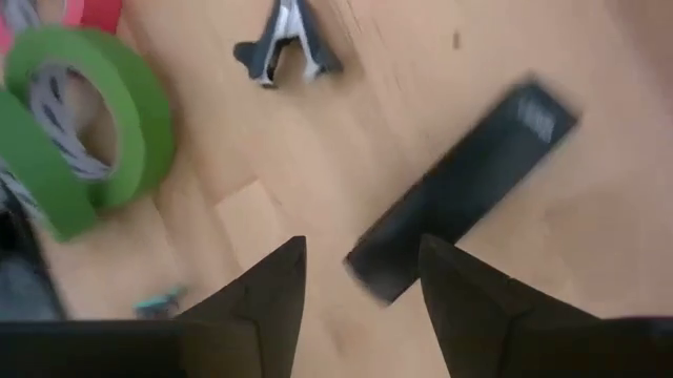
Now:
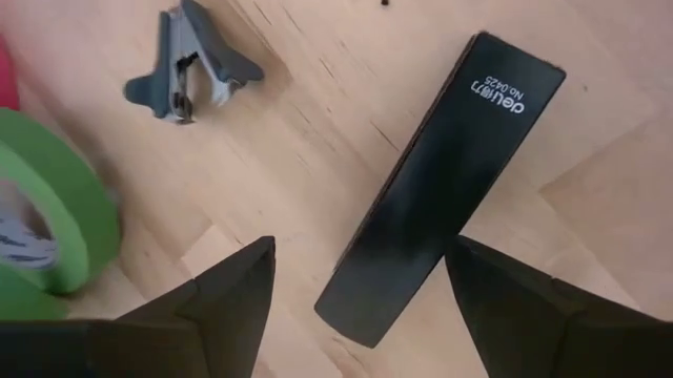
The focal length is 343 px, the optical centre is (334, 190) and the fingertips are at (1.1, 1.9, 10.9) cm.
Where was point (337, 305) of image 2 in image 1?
[360, 266]
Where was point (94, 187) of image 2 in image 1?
[166, 122]
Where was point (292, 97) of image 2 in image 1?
[360, 91]
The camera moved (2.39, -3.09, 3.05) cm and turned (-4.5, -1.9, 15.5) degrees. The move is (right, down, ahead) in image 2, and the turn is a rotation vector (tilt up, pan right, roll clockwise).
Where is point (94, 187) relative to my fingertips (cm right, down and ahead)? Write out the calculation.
Match in image 1: (166, 122)
Lens distortion: small
With the camera's turn undone = (166, 122) rotated by (4.5, 1.9, -15.5) degrees = (162, 141)
Disparity in x = 162 - 94 = 68 px
Pixels from centre = 162 - 334 = -172 px
Depth = (focal length * move right - pixels from centre * move ahead) / disparity = (343 * 2.39 - (-172) * 3.05) / 68 = (819.77 - (-524.6)) / 68 = 1344.37 / 68 = 19.8 cm
Right of the camera ≈ -14.1 cm
Down from the camera ≈ -0.2 cm
Offset = (right, down, depth) - fingertips = (-14.1, -0.2, 19.8) - (1.1, 1.9, 10.9) = (-15.2, -2.1, 8.9) cm
Between the fingers? no
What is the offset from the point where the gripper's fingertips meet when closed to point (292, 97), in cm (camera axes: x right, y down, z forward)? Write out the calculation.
Match in image 1: (360, 91)
Lens distortion: small
With the camera's turn undone = (360, 91) rotated by (4.5, 1.9, -15.5) degrees = (340, 56)
Disparity in x = 340 - 292 = 48 px
Pixels from centre = 340 - 334 = 6 px
Depth = (focal length * move right - pixels from centre * move ahead) / disparity = (343 * 2.39 - 6 * 3.05) / 48 = (819.77 - 18.3) / 48 = 801.47 / 48 = 16.7 cm
Right of the camera = (x - centre x) * depth / focal length = (292 - 334) * 16.7 / 343 = -2.0 cm
Down from the camera = (y - centre y) * depth / focal length = (97 - 190) * 16.7 / 343 = -4.5 cm
Offset = (right, down, depth) - fingertips = (-2.0, -4.5, 16.7) - (1.1, 1.9, 10.9) = (-3.1, -6.4, 5.8) cm
Between the fingers? no
